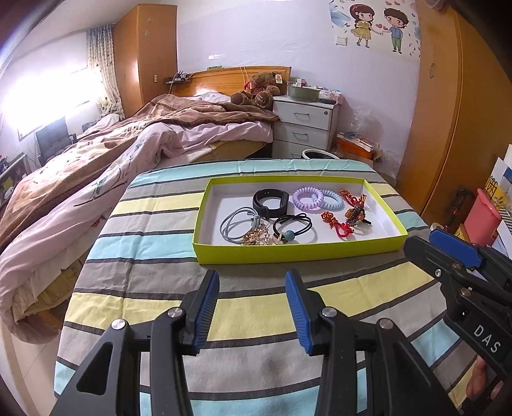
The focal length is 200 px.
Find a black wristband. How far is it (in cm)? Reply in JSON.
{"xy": [262, 210], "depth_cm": 27.2}
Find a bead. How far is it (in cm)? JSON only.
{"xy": [288, 236], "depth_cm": 23.7}
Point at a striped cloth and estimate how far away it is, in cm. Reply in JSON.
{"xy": [253, 369], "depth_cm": 13.6}
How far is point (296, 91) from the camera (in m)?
1.00
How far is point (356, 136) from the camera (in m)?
1.28
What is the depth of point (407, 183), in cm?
101.2
